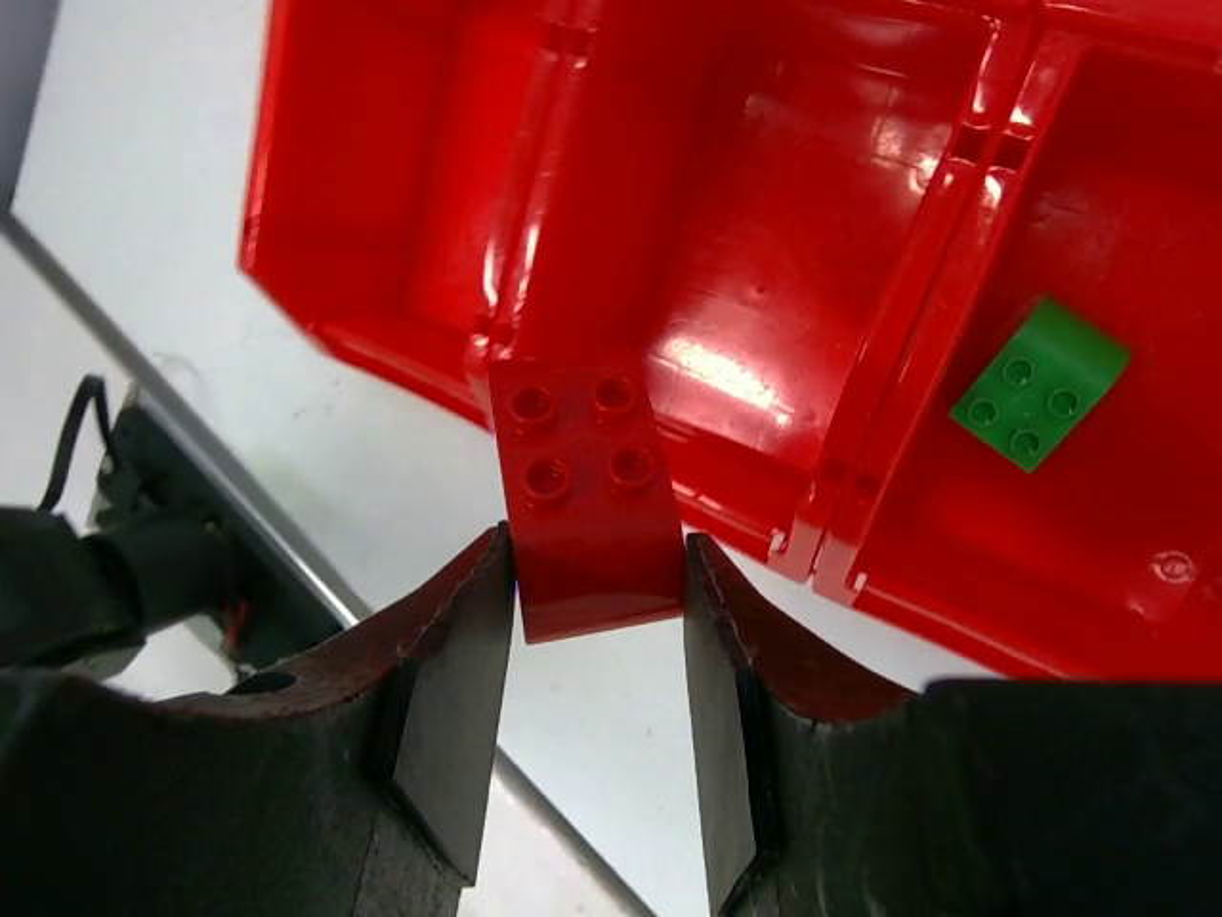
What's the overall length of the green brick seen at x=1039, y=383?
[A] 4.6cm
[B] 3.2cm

A

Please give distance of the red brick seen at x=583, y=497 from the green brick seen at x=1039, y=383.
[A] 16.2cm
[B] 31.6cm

A

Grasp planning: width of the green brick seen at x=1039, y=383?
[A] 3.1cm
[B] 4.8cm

A

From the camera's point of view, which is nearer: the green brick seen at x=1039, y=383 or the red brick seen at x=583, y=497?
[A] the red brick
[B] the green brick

A

